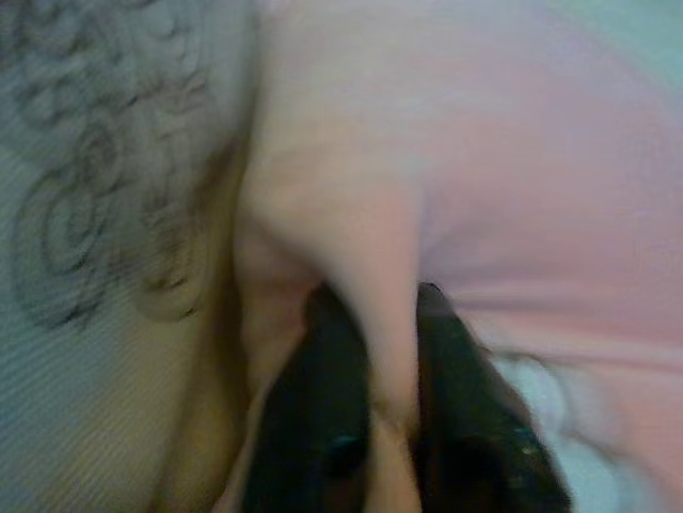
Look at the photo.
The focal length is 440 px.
[INFO] the spot at 131,267 distance to camera (millimetres): 107
[INFO] camera range to the spot at 90,211 (millimetres): 93
[INFO] the spot at 375,328 distance to camera (millimetres): 71
[INFO] viewer distance to the spot at 194,92 (millimetres): 132
[INFO] the spot at 165,447 distance from viewpoint (millimetres): 111
[INFO] spatial distance the spot at 125,242 to the spot at 66,456 (millimetres): 48
